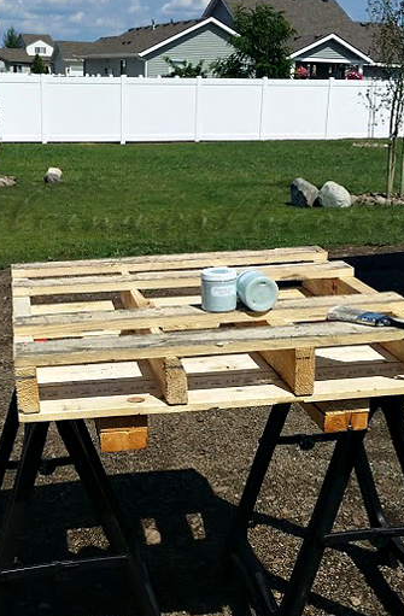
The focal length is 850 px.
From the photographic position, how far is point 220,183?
61.0 ft

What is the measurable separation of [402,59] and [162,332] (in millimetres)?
13863

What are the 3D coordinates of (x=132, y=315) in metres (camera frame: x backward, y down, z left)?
(-3.16, 0.03, 0.26)

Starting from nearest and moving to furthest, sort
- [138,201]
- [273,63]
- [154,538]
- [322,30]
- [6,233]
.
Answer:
[154,538] → [6,233] → [138,201] → [273,63] → [322,30]

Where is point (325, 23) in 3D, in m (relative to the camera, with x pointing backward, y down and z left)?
(-49.45, -16.54, -7.15)

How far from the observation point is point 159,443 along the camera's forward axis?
224 inches

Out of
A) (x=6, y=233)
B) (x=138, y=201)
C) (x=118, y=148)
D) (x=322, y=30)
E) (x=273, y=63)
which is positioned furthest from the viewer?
(x=322, y=30)

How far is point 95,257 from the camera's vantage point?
1060cm

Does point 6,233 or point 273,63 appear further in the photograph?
point 273,63

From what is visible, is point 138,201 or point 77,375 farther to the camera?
point 138,201

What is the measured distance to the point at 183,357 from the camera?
9.75 ft

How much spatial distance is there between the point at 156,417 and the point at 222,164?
17065 mm

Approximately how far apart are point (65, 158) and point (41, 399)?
21235 mm

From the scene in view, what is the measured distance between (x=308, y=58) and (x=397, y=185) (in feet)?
95.4

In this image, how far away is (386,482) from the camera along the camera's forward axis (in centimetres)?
513

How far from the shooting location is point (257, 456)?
157 inches

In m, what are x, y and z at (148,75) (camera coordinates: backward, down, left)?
(-43.97, -12.08, 2.76)

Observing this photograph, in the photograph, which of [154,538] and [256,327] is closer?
[256,327]

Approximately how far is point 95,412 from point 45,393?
0.27 metres

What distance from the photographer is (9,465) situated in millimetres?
3780

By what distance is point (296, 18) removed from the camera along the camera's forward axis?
48851mm

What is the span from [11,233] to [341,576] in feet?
31.4

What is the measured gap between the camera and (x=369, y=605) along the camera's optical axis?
394 centimetres
